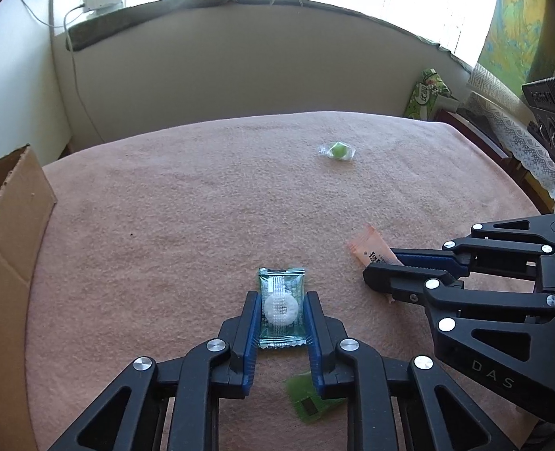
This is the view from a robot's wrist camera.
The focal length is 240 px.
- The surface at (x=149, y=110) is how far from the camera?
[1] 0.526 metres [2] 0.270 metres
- [1] 0.526 metres
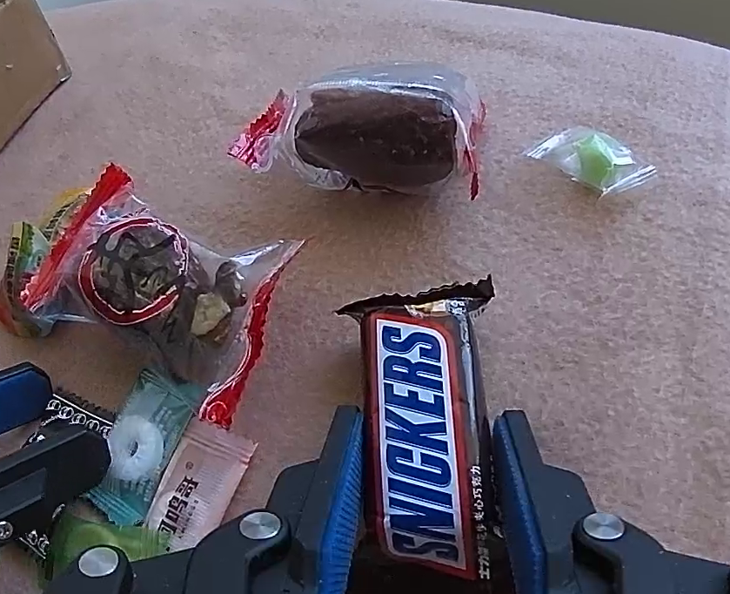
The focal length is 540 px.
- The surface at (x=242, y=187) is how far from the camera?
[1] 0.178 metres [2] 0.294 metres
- [1] 0.178 metres
